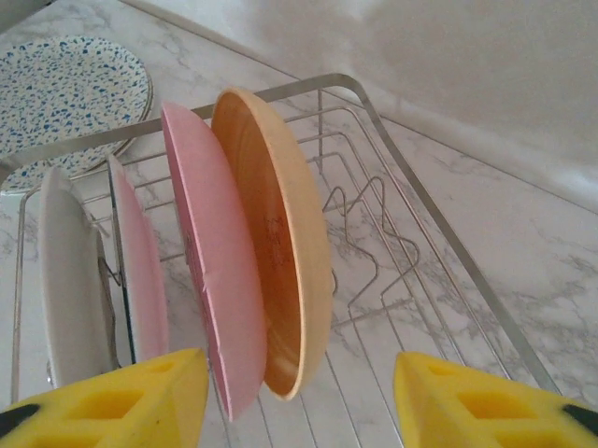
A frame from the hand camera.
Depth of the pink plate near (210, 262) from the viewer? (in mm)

Close to 151mm.

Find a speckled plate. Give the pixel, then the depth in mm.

(65, 89), 456mm

